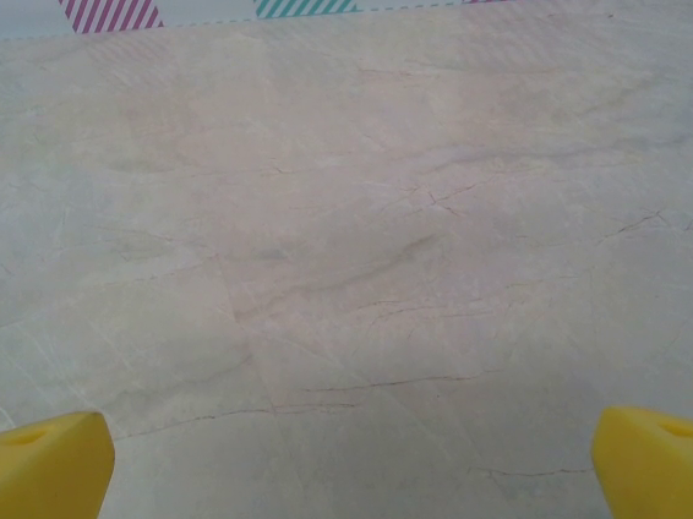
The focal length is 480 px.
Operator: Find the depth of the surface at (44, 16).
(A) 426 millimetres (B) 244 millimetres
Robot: (A) 426 millimetres
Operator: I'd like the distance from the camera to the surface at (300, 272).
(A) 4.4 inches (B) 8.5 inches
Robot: (B) 8.5 inches
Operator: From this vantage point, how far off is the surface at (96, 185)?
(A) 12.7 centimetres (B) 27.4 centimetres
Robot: (B) 27.4 centimetres
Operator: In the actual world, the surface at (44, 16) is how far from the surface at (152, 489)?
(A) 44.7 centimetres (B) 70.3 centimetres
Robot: (A) 44.7 centimetres
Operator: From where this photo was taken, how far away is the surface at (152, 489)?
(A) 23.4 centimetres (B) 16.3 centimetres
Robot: (B) 16.3 centimetres
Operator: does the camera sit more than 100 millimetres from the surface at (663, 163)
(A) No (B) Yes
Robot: (B) Yes
